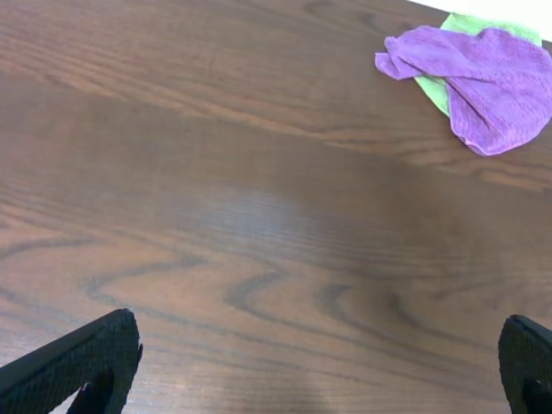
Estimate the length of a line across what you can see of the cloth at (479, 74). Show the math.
True size ~ 23.7 cm
Edge pixels: (422, 26), (541, 128)
Size in pixels = sqrt((541 - 422)**2 + (128 - 26)**2) = 157 px
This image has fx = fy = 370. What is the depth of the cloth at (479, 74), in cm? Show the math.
Distance from the camera = focal length * true size / size in pixels = 370 * 23.7 / 157 = 55.9 cm
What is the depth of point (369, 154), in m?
0.491
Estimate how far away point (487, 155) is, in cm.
52.8
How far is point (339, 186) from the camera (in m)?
0.461
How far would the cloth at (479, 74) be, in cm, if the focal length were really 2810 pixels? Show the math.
Distance from the camera = focal length * true size / size in pixels = 2810 * 23.7 / 157 = 424.2 cm
